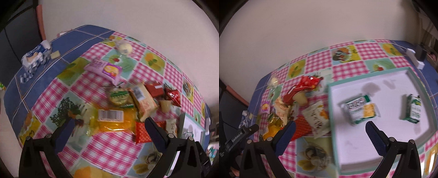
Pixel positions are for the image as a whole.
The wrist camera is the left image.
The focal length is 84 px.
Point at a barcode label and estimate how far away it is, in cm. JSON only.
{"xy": [111, 116], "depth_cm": 15.9}
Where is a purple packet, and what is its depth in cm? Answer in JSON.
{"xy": [105, 68], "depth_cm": 21.8}
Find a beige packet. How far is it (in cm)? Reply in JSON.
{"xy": [143, 101], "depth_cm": 19.4}
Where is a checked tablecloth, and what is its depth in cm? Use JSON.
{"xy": [109, 150], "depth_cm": 16.5}
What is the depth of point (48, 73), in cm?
23.0
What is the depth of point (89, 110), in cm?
20.1
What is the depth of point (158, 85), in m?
0.24
